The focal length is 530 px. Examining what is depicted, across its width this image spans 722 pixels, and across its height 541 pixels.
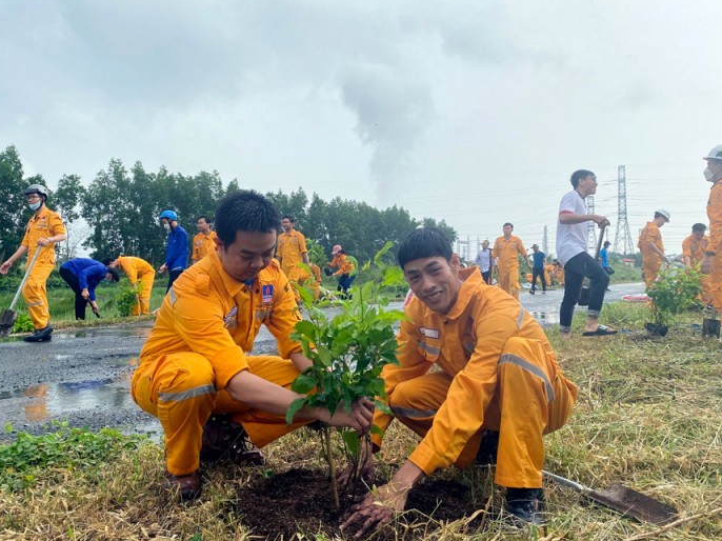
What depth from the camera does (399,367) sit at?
302 centimetres

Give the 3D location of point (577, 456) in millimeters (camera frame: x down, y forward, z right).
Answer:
(988, 2875, 1148)

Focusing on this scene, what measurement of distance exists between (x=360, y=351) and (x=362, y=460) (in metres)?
0.67

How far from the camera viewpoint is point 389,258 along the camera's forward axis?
2.16 metres

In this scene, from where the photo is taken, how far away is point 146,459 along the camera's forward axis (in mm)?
2811

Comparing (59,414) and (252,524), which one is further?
(59,414)

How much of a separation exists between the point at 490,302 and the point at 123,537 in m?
1.84

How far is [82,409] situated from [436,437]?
10.7 ft

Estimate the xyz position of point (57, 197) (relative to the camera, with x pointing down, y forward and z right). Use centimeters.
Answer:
(-467, 3352, -1940)

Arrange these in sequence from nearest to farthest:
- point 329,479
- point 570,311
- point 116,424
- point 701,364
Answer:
point 329,479, point 116,424, point 701,364, point 570,311

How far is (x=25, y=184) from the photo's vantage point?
31326 millimetres

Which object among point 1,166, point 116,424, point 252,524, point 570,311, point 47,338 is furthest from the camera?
point 1,166

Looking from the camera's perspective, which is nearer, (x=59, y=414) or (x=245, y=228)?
(x=245, y=228)

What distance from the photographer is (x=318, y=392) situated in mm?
2087

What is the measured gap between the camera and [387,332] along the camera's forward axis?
1.96 m

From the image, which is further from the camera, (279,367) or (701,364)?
(701,364)

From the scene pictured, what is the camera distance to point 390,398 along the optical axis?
112 inches

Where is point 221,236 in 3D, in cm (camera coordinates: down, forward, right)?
(-16, 255, -67)

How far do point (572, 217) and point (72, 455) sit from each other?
6103mm

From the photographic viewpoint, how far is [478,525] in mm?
2181

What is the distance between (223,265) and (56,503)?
1.28 metres

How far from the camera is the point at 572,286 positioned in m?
6.87

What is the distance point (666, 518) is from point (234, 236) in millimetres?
2204
